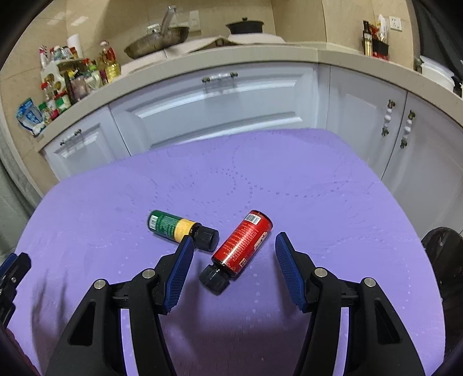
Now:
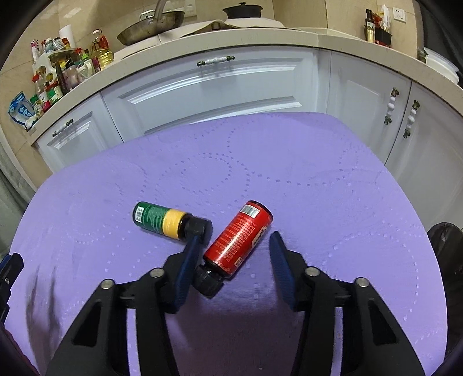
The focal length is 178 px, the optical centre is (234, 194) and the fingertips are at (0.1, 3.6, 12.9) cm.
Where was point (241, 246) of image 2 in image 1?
[245, 249]
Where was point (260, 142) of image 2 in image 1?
[261, 158]
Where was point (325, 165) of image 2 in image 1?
[321, 178]
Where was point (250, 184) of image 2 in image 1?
[253, 196]
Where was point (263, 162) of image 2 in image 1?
[265, 176]
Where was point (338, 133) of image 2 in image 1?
[334, 148]
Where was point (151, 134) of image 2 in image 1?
[158, 149]
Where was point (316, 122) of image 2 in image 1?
[314, 138]
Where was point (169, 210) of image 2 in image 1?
[181, 219]
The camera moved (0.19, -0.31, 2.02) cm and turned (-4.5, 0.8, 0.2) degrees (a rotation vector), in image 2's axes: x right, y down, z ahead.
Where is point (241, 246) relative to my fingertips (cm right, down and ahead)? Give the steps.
In image 1: (245, 249)
Lens distortion: small
Without the rotation = (245, 249) rotated by (4.5, -0.8, -0.2) degrees = (242, 234)
Shift in y = 234 − 246 = -12 px
Pixels from centre = 234 − 194 = 40 px
Depth = (focal length × move down − pixels from centre × move ahead) / shift = (178 × (-0.31) − 40 × 2.02) / (-12) = (-55.18 − 80.8) / (-12) = -135.98 / (-12) = 11.3 cm
Right of the camera = (x − centre x) × depth / focal length = (241 − 234) × 11.3 / 178 = 0.4 cm
Down from the camera = (y − centre y) × depth / focal length = (246 − 194) × 11.3 / 178 = 3.3 cm
Offset = (right, down, depth) − fingertips = (0.4, 3.3, 11.3) − (0.1, 3.6, 12.9) = (0.3, -0.3, -1.6) cm
Between the fingers? yes
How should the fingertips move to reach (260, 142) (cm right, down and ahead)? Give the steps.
In image 1: (261, 158)
Lens distortion: small
Without the rotation = (261, 158) rotated by (4.5, -0.8, -0.2) degrees = (259, 143)
Shift in x = 259 − 260 = -1 px, too small to triangulate
Depth by eye ≈ 21.2 cm
Right of the camera ≈ 3.2 cm
Down from the camera ≈ -6.5 cm
Offset = (right, down, depth) − fingertips = (3.2, -6.5, 21.2) − (0.1, 3.6, 12.9) = (3.1, -10.1, 8.3) cm
Between the fingers? no
